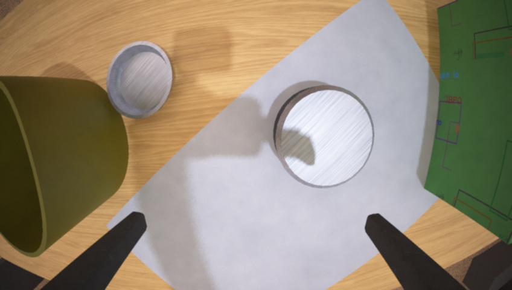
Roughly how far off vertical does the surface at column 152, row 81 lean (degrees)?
90
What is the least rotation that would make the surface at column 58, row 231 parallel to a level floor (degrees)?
90
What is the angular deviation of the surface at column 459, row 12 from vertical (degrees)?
0
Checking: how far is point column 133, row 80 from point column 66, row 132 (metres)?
0.090
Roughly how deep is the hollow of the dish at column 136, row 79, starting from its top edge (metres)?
0.013
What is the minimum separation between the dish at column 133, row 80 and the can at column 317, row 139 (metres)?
0.095
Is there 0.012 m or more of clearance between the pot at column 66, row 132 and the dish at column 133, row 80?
No
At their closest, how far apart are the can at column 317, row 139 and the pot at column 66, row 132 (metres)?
0.146
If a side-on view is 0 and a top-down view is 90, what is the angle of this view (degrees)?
78
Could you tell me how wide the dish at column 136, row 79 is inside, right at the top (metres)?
0.065
